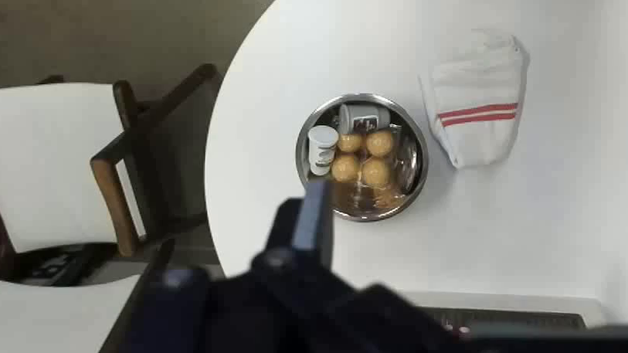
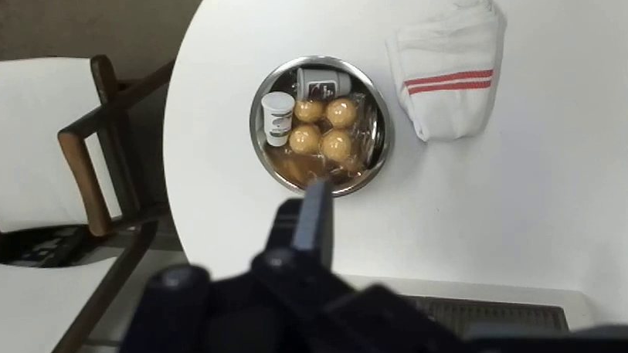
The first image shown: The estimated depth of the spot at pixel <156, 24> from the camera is 1.87 meters.
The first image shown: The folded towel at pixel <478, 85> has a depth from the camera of 0.86 meters.
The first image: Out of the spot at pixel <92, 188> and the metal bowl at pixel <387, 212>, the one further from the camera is the spot at pixel <92, 188>.
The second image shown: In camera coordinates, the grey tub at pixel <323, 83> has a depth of 0.81 meters.
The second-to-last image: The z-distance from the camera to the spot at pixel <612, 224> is 0.92 meters.
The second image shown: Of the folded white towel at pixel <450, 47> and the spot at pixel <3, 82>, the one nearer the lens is the folded white towel at pixel <450, 47>.
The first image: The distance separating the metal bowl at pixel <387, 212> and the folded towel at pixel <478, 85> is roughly 0.25 meters.
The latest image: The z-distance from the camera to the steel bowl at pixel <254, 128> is 0.86 meters.
